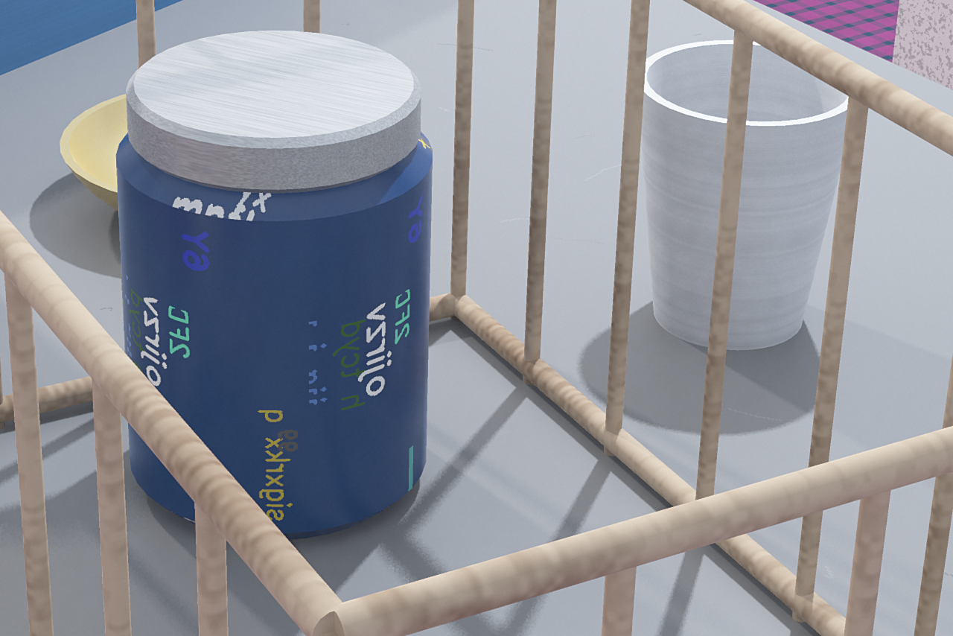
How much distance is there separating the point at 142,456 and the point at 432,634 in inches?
3.83

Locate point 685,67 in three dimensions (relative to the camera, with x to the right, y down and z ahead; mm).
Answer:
(65, -78, 752)

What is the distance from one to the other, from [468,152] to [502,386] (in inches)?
2.84

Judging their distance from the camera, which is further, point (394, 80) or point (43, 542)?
point (394, 80)

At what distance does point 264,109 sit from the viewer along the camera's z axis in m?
0.603

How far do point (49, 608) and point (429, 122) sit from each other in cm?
42.3

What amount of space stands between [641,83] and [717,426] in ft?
0.303

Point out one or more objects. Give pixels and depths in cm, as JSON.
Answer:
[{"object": "cup", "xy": [770, 190], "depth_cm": 71.1}]

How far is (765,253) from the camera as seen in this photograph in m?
0.724

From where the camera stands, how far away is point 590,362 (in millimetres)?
735

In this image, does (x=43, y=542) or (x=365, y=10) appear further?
(x=365, y=10)

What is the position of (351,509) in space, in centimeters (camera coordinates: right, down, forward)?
(-3.3, 5.1, 63.9)

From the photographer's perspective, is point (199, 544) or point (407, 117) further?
point (407, 117)

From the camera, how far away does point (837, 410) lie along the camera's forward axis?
71.3 cm

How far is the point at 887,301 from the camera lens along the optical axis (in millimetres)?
776

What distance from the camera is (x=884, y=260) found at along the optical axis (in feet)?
2.633

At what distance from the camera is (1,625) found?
606 millimetres

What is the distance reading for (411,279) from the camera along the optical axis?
0.625 meters
